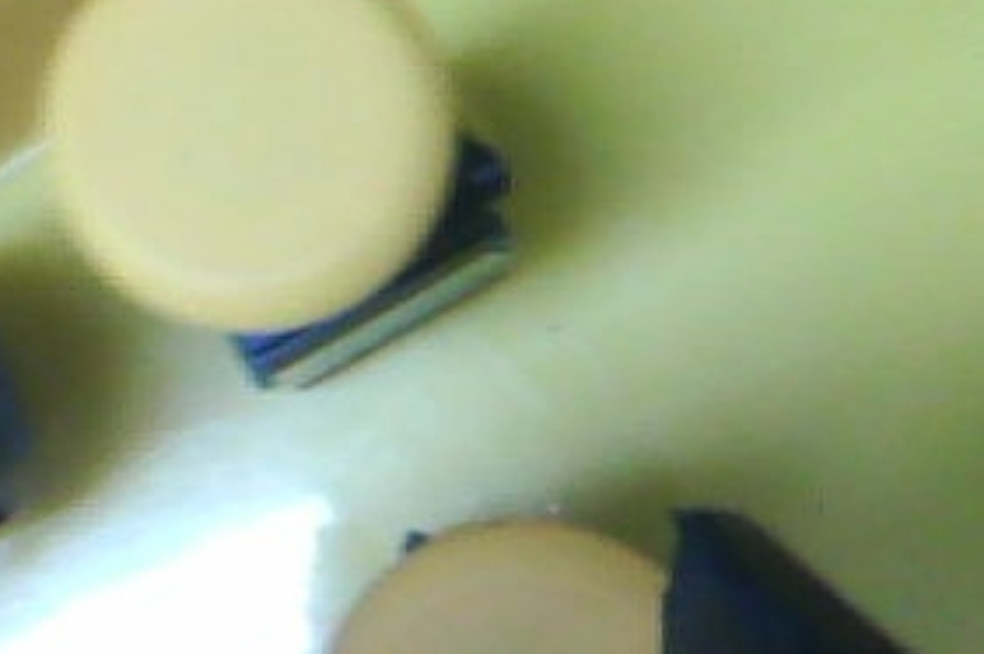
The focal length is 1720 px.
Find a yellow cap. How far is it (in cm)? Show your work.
Location: (250, 113)
Edge pixels: (47, 131), (453, 131)
Size in the image = 453 - 47 = 406 px
True size: about 3.8 cm
Depth = focal length * true size / size in the image = 1720 * 3.8 / 406 = 16.1 cm
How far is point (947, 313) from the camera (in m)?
0.218
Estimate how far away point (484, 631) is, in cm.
14.6
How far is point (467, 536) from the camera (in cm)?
15.1
